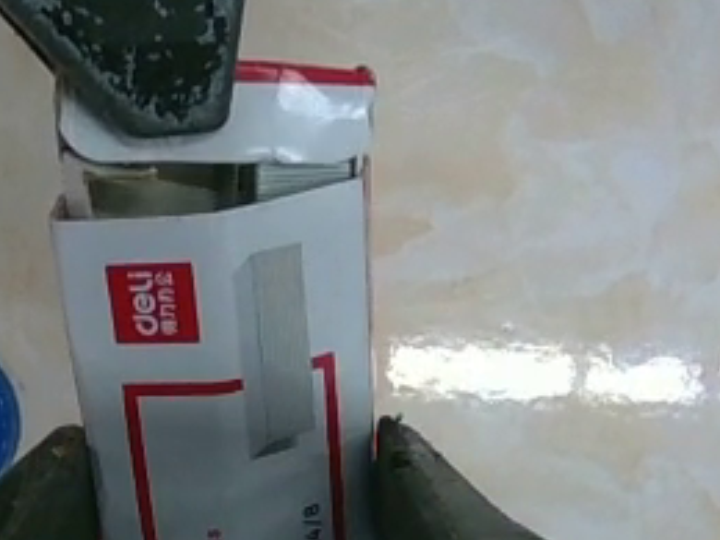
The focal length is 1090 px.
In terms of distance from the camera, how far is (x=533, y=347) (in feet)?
0.75

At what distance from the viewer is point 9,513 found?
104mm

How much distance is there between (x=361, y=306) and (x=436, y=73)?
3.91 inches

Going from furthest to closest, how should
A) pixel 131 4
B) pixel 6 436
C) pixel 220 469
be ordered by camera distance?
1. pixel 6 436
2. pixel 220 469
3. pixel 131 4

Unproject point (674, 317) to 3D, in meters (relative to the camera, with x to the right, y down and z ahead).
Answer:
(0.063, 0.010, 0.230)

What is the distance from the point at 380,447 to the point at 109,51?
0.06m

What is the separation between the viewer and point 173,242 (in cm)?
12.3

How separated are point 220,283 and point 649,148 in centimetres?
12.9

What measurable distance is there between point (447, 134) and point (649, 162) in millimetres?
41

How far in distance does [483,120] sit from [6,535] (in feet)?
0.49

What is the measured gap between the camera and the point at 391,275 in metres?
0.23

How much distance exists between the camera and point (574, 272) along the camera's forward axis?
0.23m

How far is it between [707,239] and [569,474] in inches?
2.19

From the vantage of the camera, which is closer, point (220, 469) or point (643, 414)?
point (220, 469)

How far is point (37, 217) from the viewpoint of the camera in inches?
8.58

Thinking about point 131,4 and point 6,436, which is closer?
point 131,4

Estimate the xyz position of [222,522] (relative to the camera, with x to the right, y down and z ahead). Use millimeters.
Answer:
(-17, 31, 132)

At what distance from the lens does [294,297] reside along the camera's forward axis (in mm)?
130

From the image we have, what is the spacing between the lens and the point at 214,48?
0.376 feet

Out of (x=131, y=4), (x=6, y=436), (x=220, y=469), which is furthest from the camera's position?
(x=6, y=436)

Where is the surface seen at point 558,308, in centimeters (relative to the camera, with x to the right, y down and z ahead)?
(4.0, 0.8, 22.8)

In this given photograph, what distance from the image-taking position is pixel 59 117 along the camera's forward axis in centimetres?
11.7

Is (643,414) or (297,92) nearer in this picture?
(297,92)
